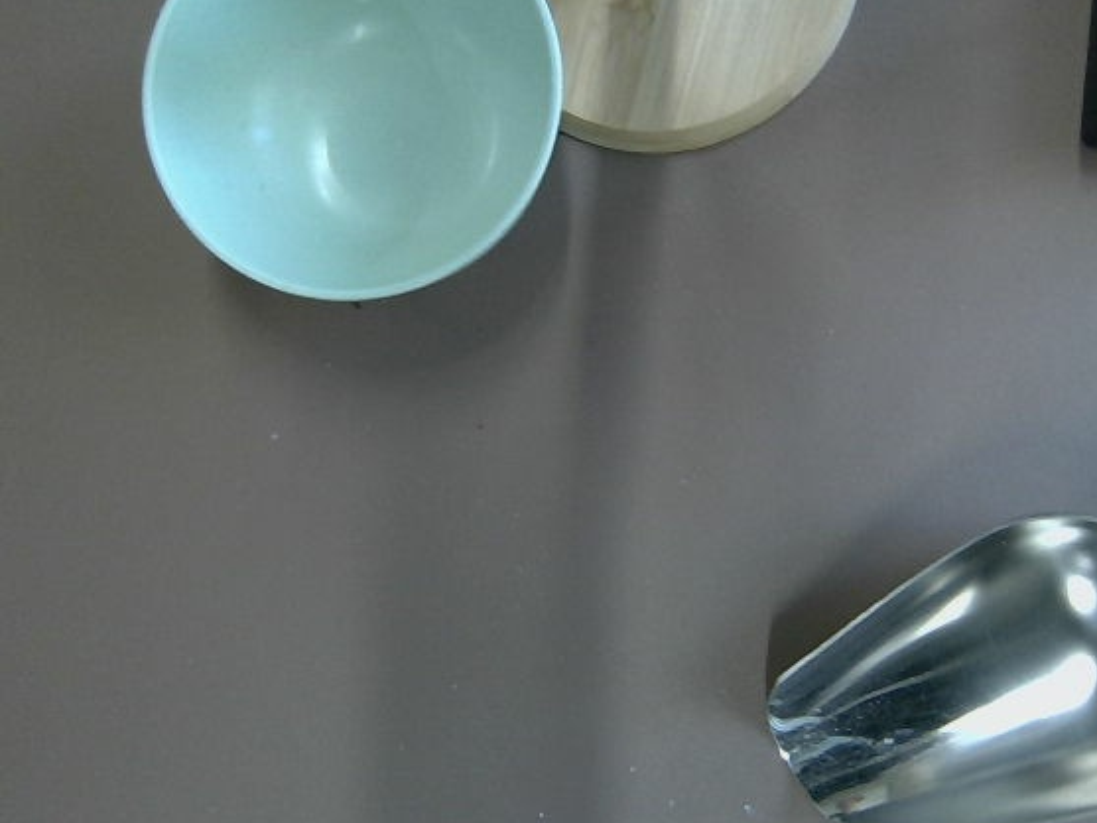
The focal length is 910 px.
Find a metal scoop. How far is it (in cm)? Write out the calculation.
Pixel: (1038, 682)
Edges: (991, 535), (1061, 818)
Size in pixels = sqrt((1061 - 991)**2 + (818 - 535)**2) = 292 px
Actual size ~ 9.6 cm
Distance from the camera = focal length * actual size / size in pixels = 910 * 9.6 / 292 = 29.9 cm
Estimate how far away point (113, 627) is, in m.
0.34
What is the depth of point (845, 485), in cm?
33.2
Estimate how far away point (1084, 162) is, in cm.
33.1
